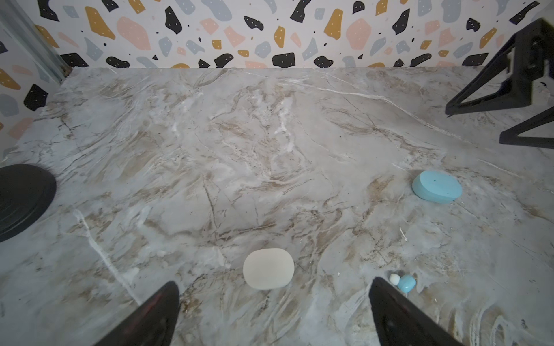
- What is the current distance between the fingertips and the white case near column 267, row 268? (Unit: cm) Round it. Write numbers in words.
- Thirteen centimetres.
